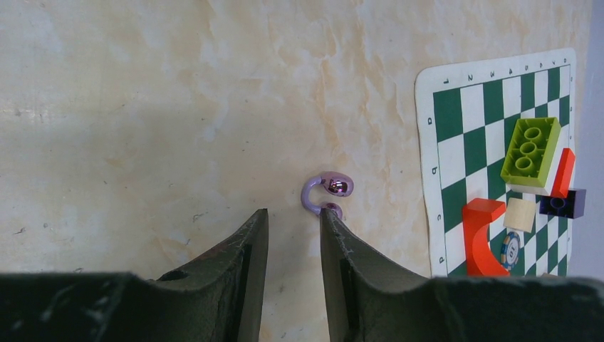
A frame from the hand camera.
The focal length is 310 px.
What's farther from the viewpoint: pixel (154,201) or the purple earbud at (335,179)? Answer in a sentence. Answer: Between pixel (154,201) and the purple earbud at (335,179), the object deeper in the scene is the purple earbud at (335,179).
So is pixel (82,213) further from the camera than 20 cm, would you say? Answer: No
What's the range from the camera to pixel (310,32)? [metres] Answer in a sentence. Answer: The depth of pixel (310,32) is 0.16 m.
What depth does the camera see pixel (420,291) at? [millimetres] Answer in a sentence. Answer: Along the camera's viewing axis, pixel (420,291) is 38 mm out.
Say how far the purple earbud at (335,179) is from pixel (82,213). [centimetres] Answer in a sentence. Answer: The purple earbud at (335,179) and pixel (82,213) sit about 11 cm from each other.
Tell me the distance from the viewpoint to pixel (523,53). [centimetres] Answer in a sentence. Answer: From the lens, pixel (523,53) is about 31 cm away.
